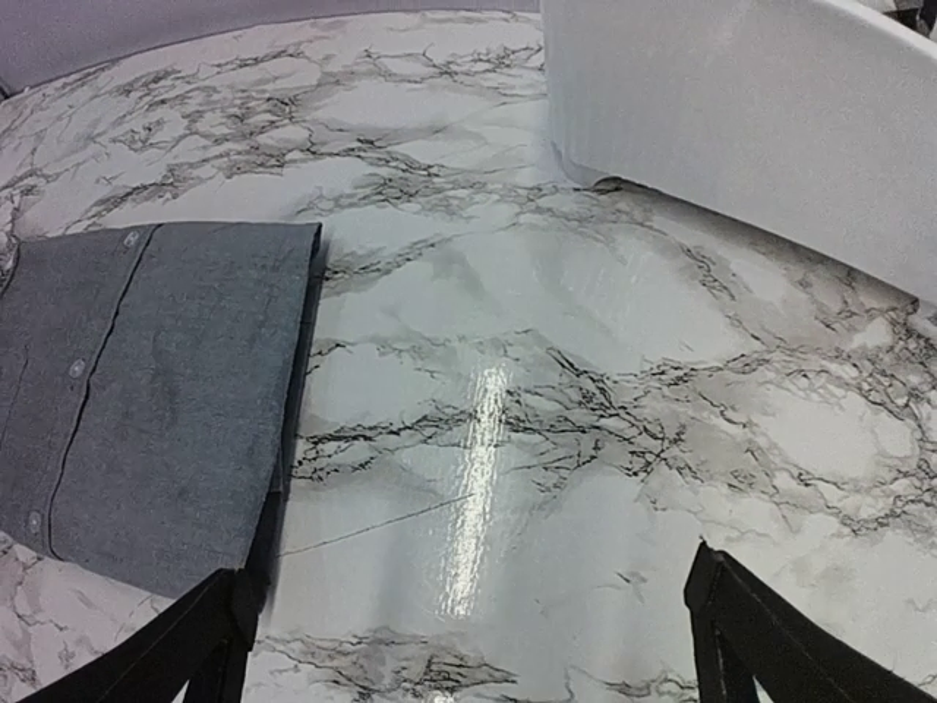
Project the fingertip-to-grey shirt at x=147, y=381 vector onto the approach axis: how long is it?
Approximately 13.6 cm.
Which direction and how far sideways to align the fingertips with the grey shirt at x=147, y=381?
16.0 cm left, approximately.
